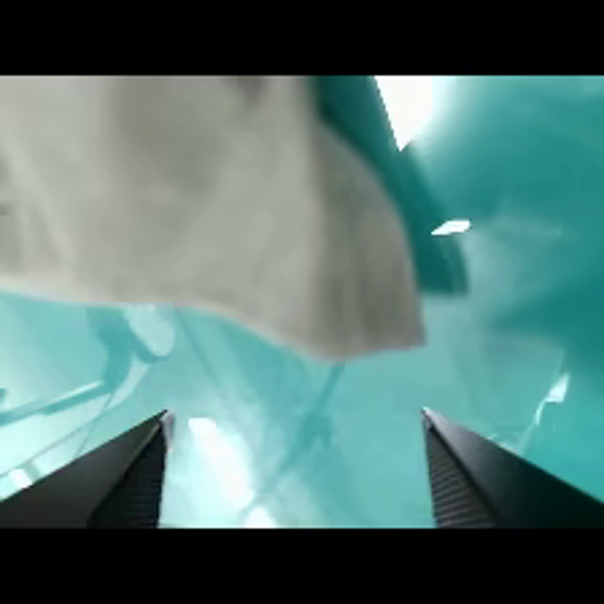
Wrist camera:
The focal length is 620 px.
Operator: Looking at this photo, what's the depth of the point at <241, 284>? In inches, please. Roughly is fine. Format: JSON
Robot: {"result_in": 8}
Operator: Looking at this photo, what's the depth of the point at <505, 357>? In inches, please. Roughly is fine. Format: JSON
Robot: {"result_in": 7}
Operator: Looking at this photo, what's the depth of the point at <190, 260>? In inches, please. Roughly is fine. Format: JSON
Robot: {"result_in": 8}
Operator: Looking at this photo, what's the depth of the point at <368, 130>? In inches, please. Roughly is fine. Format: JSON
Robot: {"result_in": 6}
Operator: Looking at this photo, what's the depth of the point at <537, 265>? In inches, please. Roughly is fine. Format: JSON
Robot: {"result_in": 6}
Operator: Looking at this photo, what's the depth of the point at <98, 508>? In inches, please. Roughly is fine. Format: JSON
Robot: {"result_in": 5}
